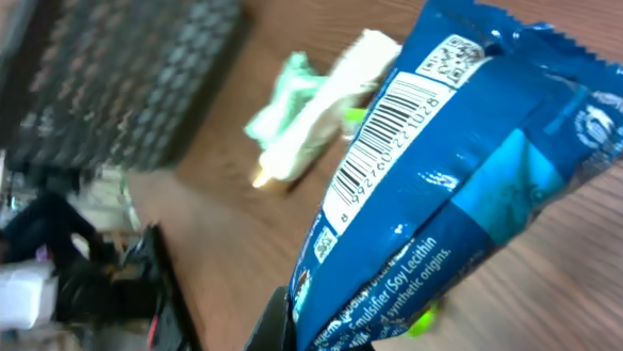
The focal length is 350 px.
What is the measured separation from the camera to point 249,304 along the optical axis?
1.389ft

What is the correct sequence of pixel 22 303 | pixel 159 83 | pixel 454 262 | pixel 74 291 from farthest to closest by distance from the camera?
pixel 159 83
pixel 74 291
pixel 22 303
pixel 454 262

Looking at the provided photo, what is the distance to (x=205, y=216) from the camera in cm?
53.8

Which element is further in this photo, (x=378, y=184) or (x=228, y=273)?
(x=228, y=273)

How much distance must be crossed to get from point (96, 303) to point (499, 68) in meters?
0.52

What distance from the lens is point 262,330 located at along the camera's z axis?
0.07 metres

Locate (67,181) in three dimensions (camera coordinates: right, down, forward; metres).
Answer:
(-1.873, 0.049, 2.612)

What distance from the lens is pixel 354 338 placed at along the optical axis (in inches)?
2.55

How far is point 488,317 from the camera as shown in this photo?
25.5 centimetres

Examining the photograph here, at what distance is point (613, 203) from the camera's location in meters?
0.23

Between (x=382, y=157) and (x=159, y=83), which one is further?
(x=159, y=83)

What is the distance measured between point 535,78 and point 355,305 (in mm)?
53

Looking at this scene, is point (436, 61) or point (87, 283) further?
point (87, 283)

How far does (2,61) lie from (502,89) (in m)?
0.54

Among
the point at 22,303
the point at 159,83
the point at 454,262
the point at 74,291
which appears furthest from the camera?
the point at 159,83

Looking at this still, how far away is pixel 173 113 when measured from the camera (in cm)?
57.4

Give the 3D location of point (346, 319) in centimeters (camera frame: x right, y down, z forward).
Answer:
(0.7, 3.0, 7.1)

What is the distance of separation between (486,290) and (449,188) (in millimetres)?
242

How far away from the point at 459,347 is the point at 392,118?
25.6cm

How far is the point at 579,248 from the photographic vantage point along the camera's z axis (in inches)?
9.10

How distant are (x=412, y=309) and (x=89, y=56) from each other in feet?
1.75

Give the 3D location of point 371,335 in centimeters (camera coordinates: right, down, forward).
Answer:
(1.1, 3.1, 6.6)

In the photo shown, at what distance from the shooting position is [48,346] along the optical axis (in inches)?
81.91
